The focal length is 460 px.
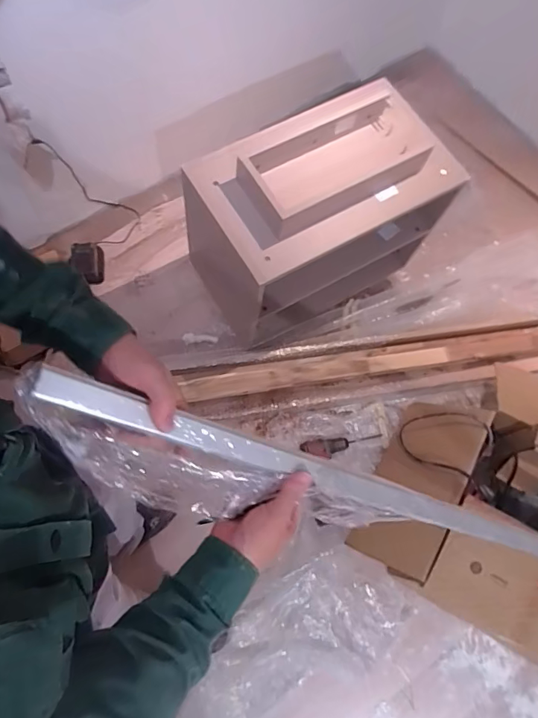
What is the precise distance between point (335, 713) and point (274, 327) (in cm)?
104.1

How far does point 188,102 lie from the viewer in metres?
1.638

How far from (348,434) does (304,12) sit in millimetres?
1452

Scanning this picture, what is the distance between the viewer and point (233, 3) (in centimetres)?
146.8

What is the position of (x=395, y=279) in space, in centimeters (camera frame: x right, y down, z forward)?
(41.9, -26.3, 160.6)

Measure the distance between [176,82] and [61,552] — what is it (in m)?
1.595

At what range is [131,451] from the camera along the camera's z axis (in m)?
0.423

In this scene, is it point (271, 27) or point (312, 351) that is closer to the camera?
point (312, 351)

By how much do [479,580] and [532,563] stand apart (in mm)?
137

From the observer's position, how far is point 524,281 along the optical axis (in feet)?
5.270

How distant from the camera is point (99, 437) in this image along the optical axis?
0.404 meters

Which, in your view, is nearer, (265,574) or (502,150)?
(265,574)

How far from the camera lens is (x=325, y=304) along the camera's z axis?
1.452 metres

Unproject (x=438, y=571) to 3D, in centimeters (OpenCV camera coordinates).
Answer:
(39.1, 49.7, 109.4)

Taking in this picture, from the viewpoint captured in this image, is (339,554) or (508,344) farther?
(508,344)

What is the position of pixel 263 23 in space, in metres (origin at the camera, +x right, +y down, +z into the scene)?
(-0.025, -1.129, 1.611)

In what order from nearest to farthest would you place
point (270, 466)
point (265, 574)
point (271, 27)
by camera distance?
point (270, 466) < point (265, 574) < point (271, 27)

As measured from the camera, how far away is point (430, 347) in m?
1.437

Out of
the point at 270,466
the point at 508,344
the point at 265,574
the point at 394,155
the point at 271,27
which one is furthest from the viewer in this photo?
the point at 271,27

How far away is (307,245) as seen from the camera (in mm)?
1100

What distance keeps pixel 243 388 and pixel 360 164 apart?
2.086 feet

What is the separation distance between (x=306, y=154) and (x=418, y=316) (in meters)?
0.610

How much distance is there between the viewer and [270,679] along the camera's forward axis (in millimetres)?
1154
